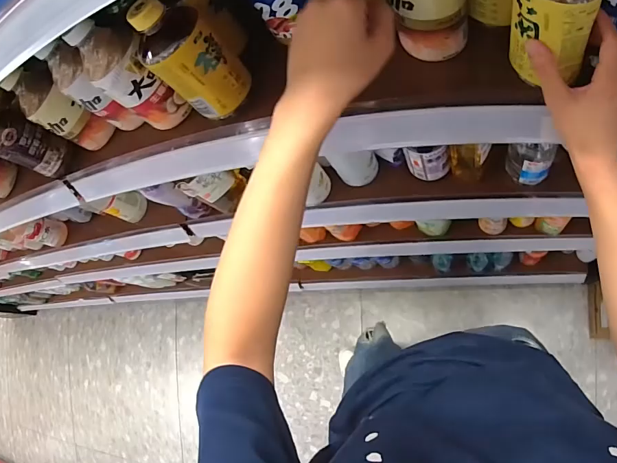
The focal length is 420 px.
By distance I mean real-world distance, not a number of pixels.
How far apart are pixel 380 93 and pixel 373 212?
557mm

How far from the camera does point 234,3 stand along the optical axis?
41.0 cm

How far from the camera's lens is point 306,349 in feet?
5.09

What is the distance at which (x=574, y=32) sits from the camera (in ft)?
0.81

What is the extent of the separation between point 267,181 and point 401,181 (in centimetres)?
42.9

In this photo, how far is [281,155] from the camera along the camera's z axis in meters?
0.30

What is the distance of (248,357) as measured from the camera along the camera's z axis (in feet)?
1.05

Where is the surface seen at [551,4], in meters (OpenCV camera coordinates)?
(0.156, -0.169, 0.228)

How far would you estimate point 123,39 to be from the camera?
0.36m

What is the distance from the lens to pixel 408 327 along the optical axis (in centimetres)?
141.3

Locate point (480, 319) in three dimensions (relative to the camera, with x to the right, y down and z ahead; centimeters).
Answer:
(60.4, 30.2, 136.7)

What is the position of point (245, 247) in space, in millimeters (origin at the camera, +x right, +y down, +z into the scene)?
(-47, 11, 312)

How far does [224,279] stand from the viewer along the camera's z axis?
1.059 feet

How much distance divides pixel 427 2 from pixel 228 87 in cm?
20.0

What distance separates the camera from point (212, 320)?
1.067 ft
